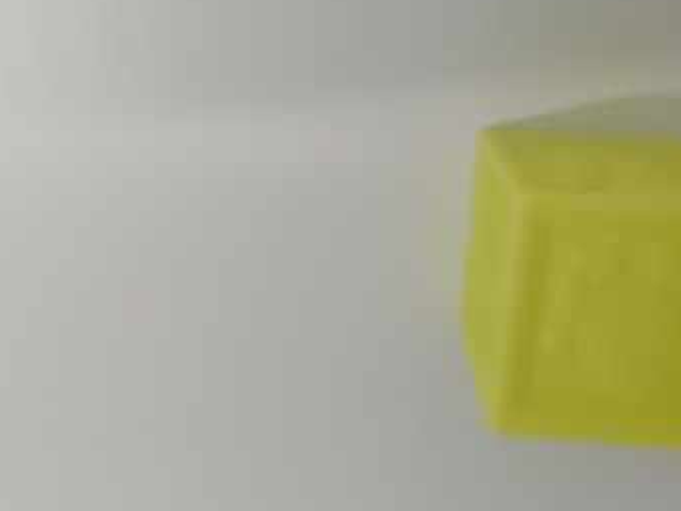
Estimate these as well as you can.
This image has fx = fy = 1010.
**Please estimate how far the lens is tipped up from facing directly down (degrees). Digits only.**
20

